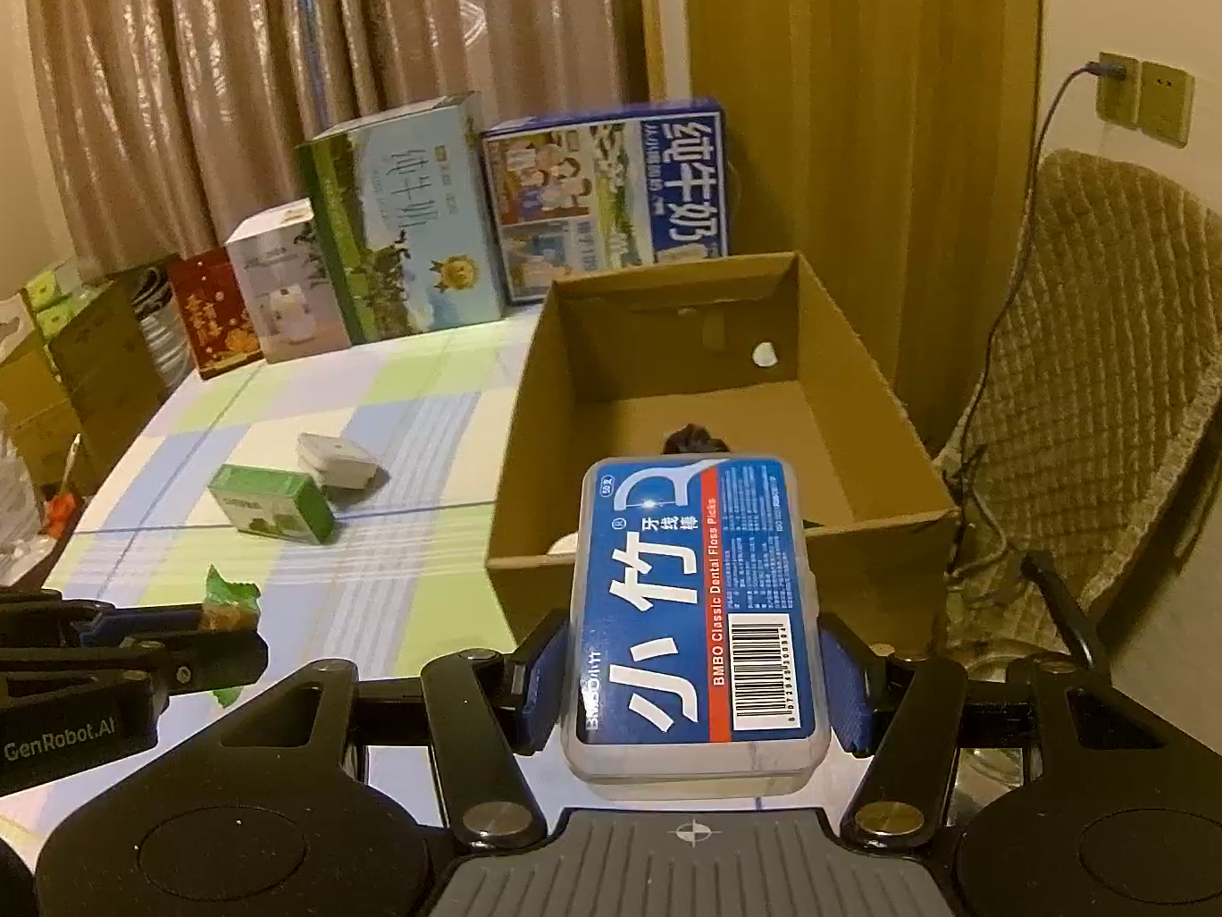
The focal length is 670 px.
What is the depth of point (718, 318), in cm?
56.6
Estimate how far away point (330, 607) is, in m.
0.434
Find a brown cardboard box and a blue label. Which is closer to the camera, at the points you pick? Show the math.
Brown cardboard box: at (641, 353), depth ~ 58.2 cm
Blue label: at (691, 643), depth ~ 12.4 cm
Compare the depths: 12.4 < 58.2
Answer: blue label
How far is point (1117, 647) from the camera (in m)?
0.776
